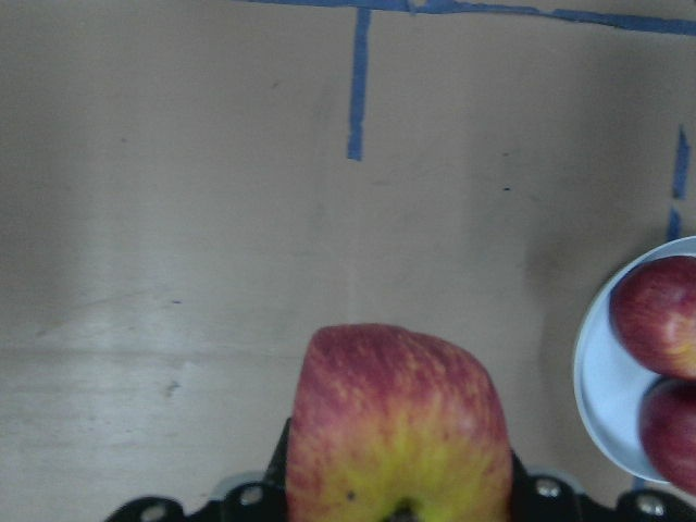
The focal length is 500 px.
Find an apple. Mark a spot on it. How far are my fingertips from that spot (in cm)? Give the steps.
Where the fingertips would meet: pixel (388, 446), depth ~ 16.0 cm
Apple: pixel (397, 439), depth ~ 11.4 cm
Forward = object depth - fingertip depth = 11.4 - 16.0 = -4.6 cm
Right of the fingertips ~ -0.1 cm
Down from the fingertips ~ -1.9 cm
Distance = sqrt(forward**2 + right**2 + down**2) = sqrt((-4.6)**2 + (-0.1)**2 + (-1.9)**2) = 5.0 cm
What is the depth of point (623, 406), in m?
0.370
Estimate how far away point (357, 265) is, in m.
0.349
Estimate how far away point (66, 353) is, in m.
0.340
